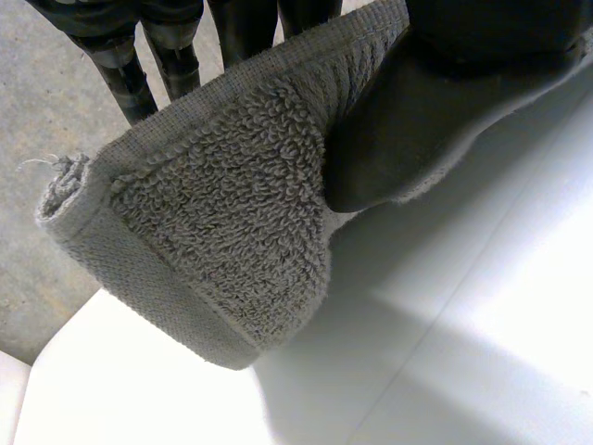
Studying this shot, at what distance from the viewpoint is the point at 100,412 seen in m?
0.324

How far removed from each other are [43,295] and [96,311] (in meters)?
0.115

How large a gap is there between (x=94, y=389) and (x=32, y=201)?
1.074 feet

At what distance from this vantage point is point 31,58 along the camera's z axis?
0.509 metres

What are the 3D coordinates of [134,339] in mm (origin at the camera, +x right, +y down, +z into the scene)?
(-171, 120, 380)

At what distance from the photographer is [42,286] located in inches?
21.98

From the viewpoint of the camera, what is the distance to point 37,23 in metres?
0.507

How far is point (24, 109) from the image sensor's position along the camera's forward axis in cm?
51.4

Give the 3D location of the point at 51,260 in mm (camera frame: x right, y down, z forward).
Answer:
(-382, 54, 560)

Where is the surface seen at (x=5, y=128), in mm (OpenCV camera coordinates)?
(-411, -137, 506)

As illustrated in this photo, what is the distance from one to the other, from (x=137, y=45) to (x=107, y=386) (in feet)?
1.633

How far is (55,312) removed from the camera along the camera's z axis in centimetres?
57.2

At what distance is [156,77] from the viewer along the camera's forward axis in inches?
23.24

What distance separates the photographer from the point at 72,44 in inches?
20.90

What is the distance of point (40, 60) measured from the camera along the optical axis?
51.5cm
